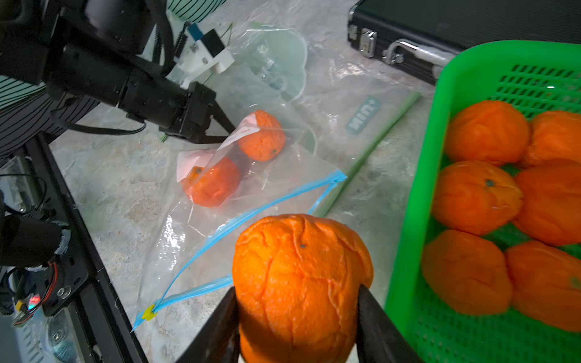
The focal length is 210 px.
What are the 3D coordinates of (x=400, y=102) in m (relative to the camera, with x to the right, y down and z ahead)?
(0.173, -0.116, 0.320)

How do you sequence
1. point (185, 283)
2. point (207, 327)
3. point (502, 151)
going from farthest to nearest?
point (185, 283)
point (502, 151)
point (207, 327)

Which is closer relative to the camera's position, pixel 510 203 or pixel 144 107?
pixel 510 203

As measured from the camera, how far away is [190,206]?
324 mm

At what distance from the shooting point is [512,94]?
233 mm

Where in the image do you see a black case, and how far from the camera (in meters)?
(441, 24), 0.289 meters

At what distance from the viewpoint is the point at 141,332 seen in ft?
0.873

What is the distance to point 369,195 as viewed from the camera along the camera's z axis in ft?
0.906

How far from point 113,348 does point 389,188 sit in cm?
39.6

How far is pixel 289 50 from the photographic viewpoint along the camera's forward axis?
38.5cm

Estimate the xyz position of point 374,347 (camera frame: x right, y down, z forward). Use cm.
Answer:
(2.9, 5.2, 7.1)

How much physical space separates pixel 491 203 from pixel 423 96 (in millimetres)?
197

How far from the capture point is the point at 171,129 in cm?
26.6

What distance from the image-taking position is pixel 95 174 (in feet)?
1.274

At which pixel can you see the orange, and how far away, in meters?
(300, 284), 0.078 meters

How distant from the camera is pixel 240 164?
295 mm

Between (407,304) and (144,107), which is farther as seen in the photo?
(144,107)

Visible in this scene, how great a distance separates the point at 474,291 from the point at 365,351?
0.152 meters

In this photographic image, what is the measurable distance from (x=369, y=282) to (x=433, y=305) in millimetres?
176
